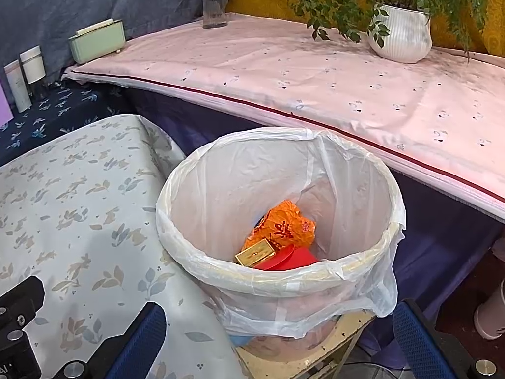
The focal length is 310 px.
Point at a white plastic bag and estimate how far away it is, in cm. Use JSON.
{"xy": [358, 188], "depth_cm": 37.5}
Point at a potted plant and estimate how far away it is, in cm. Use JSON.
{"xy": [402, 33], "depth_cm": 54.1}
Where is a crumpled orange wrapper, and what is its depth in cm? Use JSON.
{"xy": [284, 227], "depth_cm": 44.9}
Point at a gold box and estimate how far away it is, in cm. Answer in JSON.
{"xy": [255, 255], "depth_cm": 45.0}
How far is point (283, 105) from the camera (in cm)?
39.9
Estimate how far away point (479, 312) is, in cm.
46.6
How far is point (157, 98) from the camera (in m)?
0.76
